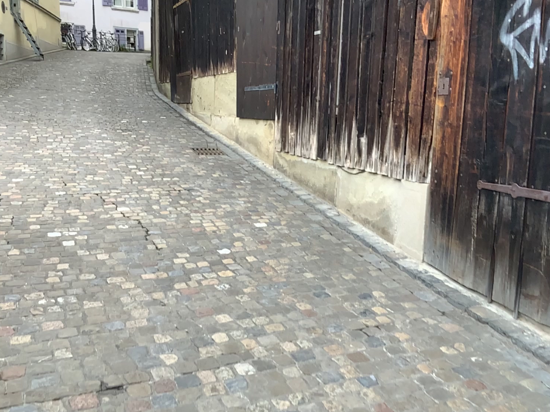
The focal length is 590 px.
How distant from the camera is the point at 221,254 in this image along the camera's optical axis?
4.10 meters

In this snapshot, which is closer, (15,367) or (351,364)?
(15,367)

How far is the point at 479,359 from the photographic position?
2.83 metres

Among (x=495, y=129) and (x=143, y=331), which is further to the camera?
(x=495, y=129)

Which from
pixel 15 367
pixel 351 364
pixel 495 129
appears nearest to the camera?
pixel 15 367

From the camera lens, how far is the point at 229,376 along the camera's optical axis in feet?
8.43

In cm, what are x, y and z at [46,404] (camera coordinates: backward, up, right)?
(-228, -78, -90)

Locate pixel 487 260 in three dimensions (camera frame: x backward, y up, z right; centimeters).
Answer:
(-343, -31, 122)

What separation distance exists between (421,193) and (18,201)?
10.6ft

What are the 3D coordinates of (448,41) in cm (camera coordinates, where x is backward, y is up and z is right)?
(-370, 101, 107)

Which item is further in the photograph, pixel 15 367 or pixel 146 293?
pixel 146 293

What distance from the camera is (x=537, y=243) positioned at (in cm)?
307

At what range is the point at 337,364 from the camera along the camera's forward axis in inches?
107

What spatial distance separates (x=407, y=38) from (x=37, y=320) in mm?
2966

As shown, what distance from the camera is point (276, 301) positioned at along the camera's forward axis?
11.1 ft

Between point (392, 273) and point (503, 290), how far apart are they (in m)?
0.79

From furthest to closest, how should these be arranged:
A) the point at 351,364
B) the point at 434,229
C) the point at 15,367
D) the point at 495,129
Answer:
the point at 434,229
the point at 495,129
the point at 351,364
the point at 15,367

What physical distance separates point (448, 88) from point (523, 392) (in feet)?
6.30

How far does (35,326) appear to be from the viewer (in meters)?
2.89

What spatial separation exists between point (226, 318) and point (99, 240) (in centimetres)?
148

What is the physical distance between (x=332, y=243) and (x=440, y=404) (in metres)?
2.14

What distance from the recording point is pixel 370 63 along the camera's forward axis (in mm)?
4623

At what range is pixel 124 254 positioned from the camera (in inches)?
156
